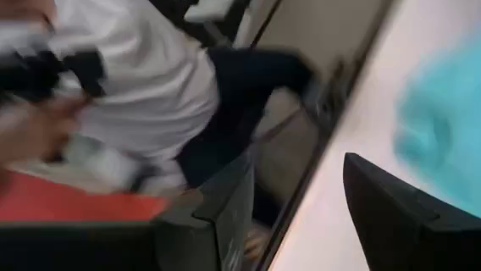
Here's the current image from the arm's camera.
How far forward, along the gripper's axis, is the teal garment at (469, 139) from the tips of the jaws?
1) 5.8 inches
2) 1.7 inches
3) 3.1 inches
1)
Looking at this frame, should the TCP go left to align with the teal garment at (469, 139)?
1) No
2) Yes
1)
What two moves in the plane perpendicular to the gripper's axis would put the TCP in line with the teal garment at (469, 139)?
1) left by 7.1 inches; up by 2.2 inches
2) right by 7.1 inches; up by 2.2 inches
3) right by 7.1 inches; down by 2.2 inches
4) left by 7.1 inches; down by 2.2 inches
3)
